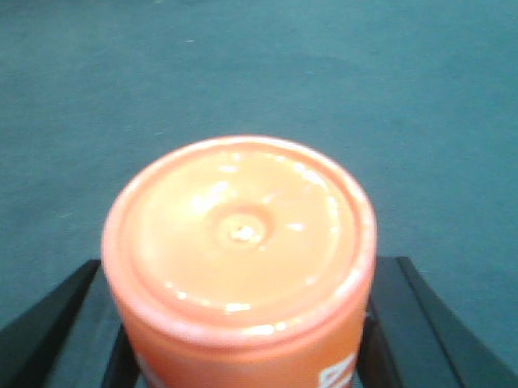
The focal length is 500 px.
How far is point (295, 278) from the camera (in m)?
0.080
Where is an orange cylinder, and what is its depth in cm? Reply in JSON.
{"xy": [238, 240], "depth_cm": 8.6}
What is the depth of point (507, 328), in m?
0.399
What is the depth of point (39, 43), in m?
0.665
